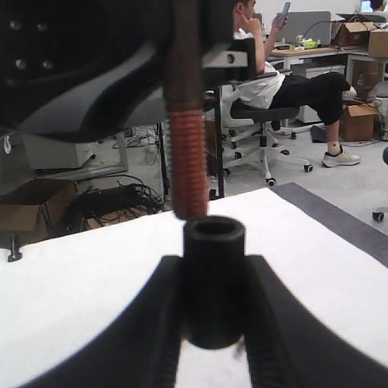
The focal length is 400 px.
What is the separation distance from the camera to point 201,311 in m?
0.108

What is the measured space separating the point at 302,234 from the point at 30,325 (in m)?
0.443

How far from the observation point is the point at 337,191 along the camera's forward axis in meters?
2.313

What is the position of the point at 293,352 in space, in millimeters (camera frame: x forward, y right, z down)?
(71, 17, 28)

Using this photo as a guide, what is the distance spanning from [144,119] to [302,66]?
331.3 centimetres

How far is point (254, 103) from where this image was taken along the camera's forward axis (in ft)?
7.731

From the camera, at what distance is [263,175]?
8.704 ft

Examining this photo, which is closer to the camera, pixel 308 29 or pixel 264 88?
pixel 264 88

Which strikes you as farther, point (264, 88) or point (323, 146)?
point (323, 146)

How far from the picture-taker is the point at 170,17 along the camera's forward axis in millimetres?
92

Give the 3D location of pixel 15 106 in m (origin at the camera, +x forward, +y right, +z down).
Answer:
(0.132, -0.058, -0.028)

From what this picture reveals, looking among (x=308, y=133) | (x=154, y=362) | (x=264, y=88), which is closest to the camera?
(x=154, y=362)

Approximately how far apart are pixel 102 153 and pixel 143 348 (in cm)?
318.0

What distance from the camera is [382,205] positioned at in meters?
2.116

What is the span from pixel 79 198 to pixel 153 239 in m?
1.455

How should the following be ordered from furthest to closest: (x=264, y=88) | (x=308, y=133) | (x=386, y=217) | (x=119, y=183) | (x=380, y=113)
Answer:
1. (x=308, y=133)
2. (x=380, y=113)
3. (x=119, y=183)
4. (x=264, y=88)
5. (x=386, y=217)

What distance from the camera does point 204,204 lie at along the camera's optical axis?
0.113m

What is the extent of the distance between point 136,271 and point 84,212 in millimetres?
1385

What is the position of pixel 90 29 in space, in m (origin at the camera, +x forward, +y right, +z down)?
(0.106, -0.027, -0.044)

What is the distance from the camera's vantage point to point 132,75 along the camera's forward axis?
0.111 metres

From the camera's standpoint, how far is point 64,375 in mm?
65

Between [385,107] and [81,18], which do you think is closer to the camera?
[81,18]
